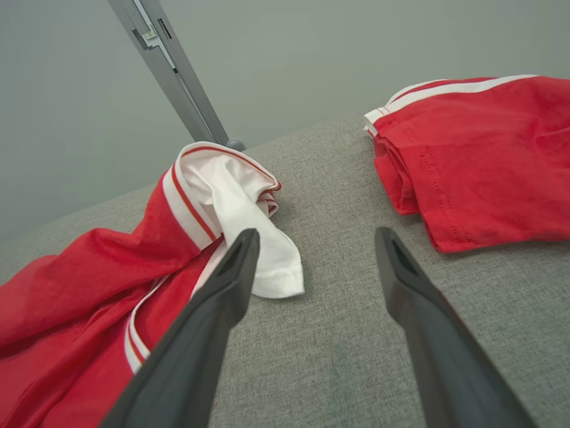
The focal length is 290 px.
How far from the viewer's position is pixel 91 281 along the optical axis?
7.93 inches

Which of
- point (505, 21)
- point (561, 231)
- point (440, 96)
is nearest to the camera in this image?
point (561, 231)

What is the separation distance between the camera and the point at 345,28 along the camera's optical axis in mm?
551

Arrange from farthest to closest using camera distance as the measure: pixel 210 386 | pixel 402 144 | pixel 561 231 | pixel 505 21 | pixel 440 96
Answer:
1. pixel 505 21
2. pixel 440 96
3. pixel 402 144
4. pixel 561 231
5. pixel 210 386

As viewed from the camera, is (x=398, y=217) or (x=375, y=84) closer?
(x=398, y=217)

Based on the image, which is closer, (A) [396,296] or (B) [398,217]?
(A) [396,296]

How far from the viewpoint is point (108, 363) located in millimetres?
185

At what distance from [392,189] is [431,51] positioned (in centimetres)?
55.8

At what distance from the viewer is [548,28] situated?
56.0 cm

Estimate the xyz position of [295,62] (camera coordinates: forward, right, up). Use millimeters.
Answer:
(585, 22, 306)

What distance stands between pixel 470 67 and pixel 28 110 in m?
0.918

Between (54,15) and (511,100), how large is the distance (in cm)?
67.7

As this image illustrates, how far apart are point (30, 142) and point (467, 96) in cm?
78.4

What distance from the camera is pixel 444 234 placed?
163mm

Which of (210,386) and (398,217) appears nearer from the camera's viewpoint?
(210,386)

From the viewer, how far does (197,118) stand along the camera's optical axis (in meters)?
0.637

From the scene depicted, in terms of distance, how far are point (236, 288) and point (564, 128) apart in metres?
0.236

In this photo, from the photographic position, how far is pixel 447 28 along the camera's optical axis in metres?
0.557

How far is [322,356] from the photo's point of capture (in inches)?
6.15

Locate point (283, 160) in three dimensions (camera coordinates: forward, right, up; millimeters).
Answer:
(306, -1, 55)

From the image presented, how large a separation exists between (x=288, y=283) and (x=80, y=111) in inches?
24.89

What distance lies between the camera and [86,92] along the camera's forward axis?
574 mm

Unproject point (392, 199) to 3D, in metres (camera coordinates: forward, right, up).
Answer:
(0.195, 0.073, 0.010)
